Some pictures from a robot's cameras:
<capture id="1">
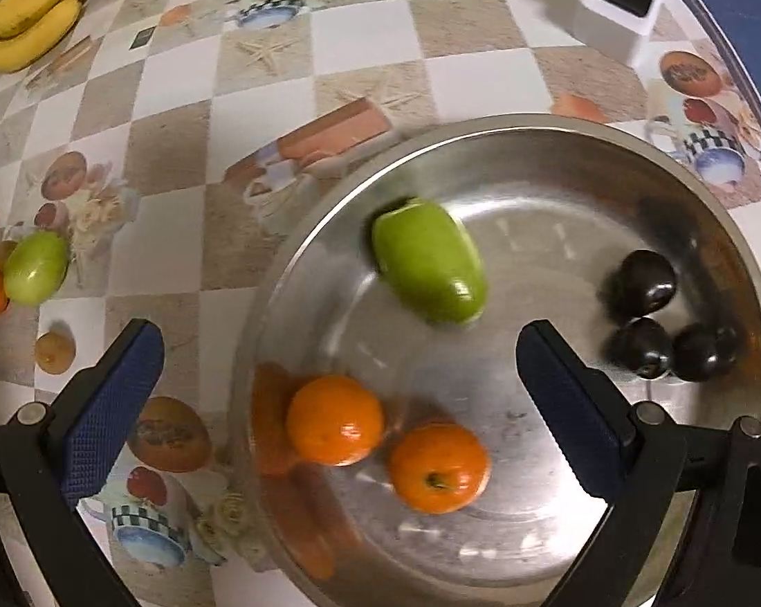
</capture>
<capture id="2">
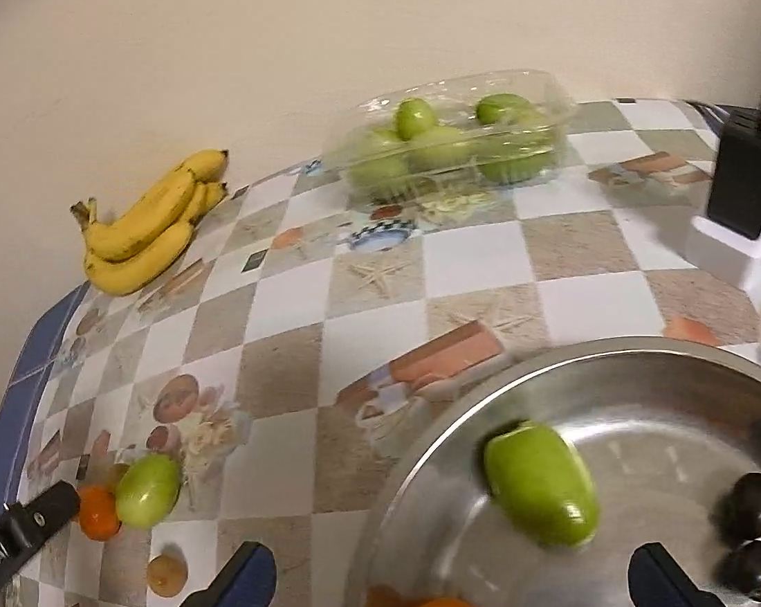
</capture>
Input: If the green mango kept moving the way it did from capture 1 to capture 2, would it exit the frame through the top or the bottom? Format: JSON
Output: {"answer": "the bottom"}
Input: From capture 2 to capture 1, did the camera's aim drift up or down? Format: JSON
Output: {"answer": "down"}
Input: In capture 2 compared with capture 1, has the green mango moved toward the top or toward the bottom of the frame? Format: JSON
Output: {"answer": "toward the bottom"}
